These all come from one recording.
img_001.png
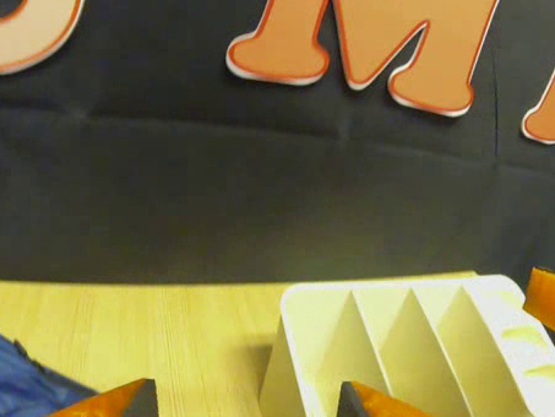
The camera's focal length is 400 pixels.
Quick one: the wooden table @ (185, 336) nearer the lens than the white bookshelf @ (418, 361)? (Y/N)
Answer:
N
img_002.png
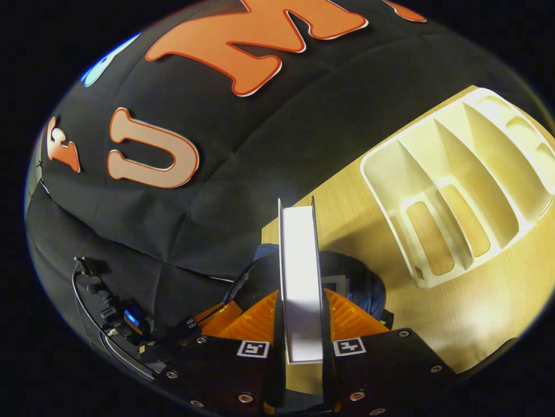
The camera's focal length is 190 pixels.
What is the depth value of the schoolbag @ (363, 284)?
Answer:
approximately 311 millimeters
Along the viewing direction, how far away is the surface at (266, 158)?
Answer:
approximately 478 millimeters
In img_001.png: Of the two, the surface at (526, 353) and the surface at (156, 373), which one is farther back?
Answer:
the surface at (156, 373)
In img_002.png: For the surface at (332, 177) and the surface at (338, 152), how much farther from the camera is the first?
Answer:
approximately 90 millimeters
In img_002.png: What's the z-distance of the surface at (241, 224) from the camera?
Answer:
approximately 729 millimeters
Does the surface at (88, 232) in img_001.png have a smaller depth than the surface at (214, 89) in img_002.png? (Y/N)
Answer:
N
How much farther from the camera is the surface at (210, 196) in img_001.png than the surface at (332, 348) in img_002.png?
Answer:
484 millimeters
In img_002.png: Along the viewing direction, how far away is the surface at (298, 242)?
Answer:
approximately 145 millimeters
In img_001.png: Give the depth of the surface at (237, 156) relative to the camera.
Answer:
approximately 509 millimeters
